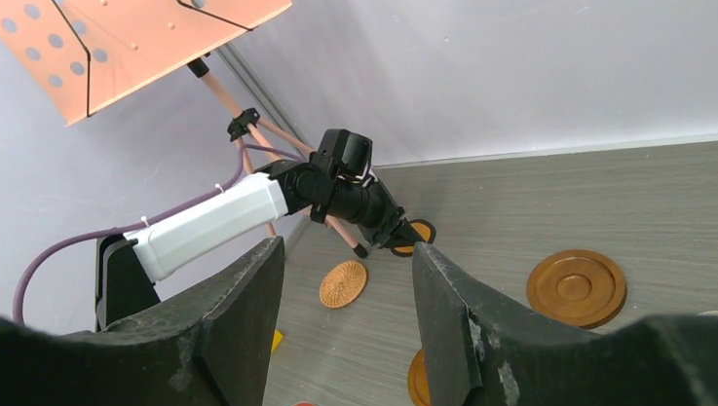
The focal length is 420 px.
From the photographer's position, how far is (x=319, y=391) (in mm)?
618

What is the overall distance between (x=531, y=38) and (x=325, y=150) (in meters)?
0.34

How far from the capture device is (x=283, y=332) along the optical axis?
74.9 centimetres

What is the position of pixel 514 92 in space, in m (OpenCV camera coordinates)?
(0.252, -0.178, 0.682)

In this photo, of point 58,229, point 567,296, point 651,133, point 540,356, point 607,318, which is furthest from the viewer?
point 58,229

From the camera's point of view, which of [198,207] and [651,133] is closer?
[198,207]

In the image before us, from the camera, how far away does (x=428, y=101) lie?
78.2 cm

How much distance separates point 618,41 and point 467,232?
1.097 ft

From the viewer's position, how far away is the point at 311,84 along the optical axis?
904 millimetres

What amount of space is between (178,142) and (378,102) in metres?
0.41

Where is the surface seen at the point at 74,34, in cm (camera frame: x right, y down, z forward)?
(-38.7, -23.0, 56.2)

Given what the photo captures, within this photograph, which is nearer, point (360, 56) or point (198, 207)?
point (198, 207)

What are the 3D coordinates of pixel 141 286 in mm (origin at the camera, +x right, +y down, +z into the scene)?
(-223, 86, 426)

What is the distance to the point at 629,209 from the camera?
555mm

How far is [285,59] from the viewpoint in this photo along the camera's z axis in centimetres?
88.5

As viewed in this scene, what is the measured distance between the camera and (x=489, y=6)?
0.60 m

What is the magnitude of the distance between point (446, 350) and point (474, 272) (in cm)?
54.8

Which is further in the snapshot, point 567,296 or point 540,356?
point 567,296

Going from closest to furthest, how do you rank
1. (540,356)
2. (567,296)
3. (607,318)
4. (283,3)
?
1. (540,356)
2. (607,318)
3. (567,296)
4. (283,3)

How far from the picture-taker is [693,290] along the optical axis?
0.45m

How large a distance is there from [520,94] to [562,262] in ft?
0.93

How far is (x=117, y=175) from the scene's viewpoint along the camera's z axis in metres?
0.76

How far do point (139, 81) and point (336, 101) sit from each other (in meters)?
0.41
